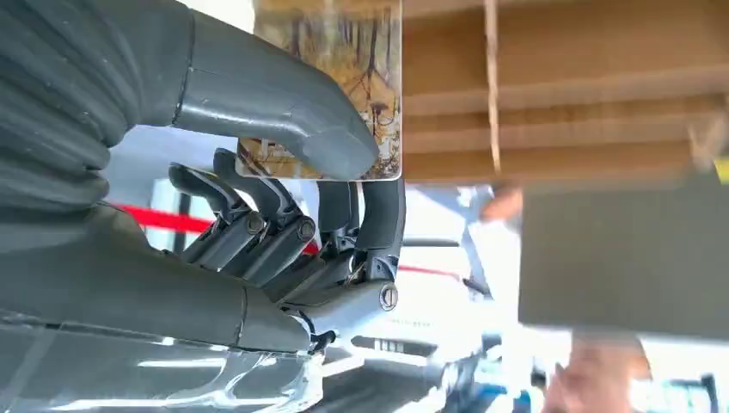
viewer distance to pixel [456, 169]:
0.251 meters
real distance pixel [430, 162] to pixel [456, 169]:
0.019 meters
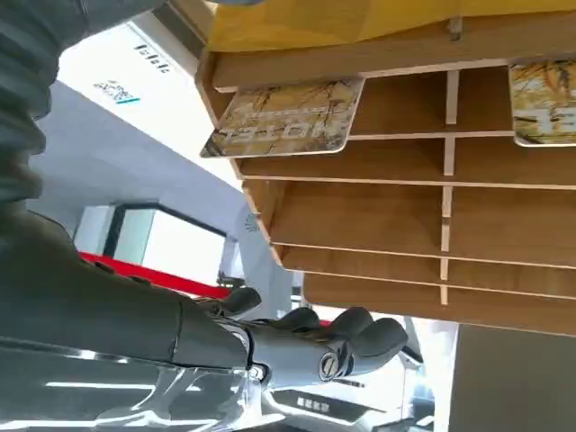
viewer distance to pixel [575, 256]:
0.164 meters
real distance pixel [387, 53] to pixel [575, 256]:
0.125 meters
